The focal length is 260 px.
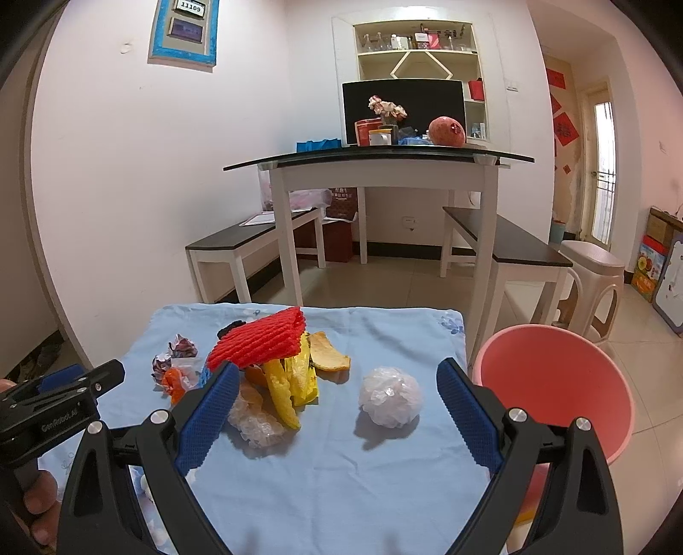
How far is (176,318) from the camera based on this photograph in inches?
16.03

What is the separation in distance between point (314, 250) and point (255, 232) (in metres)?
0.789

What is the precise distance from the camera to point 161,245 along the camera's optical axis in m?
0.909

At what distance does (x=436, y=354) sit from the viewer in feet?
0.982

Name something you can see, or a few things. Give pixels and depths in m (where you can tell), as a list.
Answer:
- red net [260,341]
- orange peel [326,354]: 0.320 m
- stool [593,265]
- pink bin [555,384]: 0.263 m
- dining table [384,167]: 0.615 m
- white plastic ball [391,401]: 0.207 m

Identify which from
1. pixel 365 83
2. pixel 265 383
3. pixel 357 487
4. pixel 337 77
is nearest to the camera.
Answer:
pixel 357 487

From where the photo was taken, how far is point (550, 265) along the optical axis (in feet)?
2.079

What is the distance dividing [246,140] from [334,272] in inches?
40.76

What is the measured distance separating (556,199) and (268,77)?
3152 millimetres

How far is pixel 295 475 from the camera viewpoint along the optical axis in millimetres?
186

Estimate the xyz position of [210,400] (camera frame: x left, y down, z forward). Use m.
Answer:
(0.046, 0.039, 0.079)

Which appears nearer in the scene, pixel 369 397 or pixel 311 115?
pixel 369 397

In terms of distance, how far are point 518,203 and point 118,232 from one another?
7.380ft

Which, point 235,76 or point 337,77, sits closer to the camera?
point 235,76

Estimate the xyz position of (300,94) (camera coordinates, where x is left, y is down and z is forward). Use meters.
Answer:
(0.298, -1.474, 1.562)

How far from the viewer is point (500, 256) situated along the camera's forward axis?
2.230 feet

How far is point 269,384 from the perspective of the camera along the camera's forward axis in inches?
9.14

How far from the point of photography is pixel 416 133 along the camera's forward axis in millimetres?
1256
